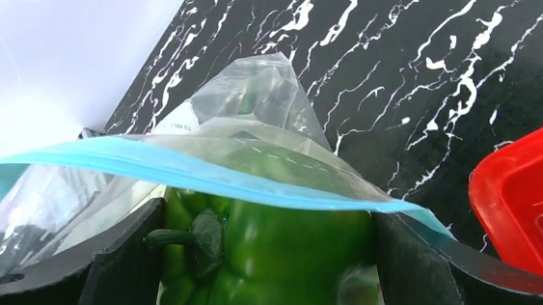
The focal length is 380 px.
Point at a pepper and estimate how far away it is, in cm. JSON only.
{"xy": [270, 286], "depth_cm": 10.8}
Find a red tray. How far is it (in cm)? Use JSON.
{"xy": [526, 185], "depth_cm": 17.2}
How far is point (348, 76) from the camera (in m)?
0.331
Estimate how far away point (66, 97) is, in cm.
59.0
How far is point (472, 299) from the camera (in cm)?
7.4
